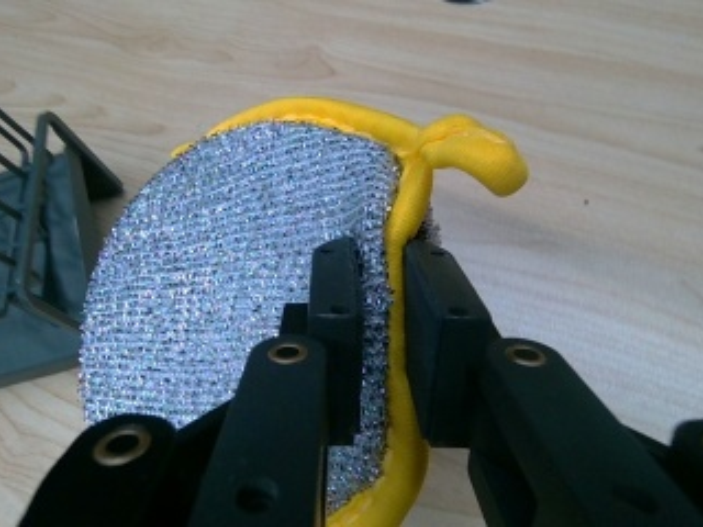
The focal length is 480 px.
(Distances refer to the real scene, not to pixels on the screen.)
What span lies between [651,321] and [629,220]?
1.63 inches

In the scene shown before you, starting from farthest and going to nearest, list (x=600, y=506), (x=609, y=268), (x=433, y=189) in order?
(x=433, y=189) → (x=609, y=268) → (x=600, y=506)

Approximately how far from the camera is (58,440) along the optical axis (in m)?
0.195

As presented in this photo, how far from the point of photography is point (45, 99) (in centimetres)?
29.3

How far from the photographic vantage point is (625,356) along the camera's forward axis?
0.556ft

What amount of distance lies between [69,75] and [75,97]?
0.023 metres

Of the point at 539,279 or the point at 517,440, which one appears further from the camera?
the point at 539,279

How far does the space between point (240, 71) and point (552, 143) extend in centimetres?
17.1

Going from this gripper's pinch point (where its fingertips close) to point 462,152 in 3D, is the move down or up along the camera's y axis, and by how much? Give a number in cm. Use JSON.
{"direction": "up", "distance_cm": 3.0}

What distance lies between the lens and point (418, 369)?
0.279ft

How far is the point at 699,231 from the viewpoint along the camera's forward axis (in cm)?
18.3

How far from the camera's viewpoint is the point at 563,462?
0.051m

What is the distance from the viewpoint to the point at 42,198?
0.666 ft

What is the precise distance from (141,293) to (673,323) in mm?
175

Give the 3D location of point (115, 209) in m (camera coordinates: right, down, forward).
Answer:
(-0.121, -0.028, 0.242)

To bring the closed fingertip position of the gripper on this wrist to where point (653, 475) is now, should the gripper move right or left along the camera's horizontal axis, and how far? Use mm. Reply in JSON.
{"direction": "right", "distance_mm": 25}

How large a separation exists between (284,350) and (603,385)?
0.139 meters

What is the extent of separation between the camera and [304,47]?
267mm

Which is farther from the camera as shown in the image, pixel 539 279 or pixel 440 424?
pixel 539 279

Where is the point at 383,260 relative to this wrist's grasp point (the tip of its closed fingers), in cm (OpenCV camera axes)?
(0.0, -0.7, -1.4)

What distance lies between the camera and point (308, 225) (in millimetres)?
101

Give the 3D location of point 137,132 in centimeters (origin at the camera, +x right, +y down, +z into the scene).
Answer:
(-12.0, -7.3, 26.3)

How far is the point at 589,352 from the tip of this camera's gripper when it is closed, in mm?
102

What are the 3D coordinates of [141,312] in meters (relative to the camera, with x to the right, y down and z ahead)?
(-0.050, 0.012, 0.111)

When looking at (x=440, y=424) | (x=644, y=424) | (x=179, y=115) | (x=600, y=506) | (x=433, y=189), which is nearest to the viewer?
(x=600, y=506)

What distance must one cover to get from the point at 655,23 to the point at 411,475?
0.245 meters

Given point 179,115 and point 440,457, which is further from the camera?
point 179,115
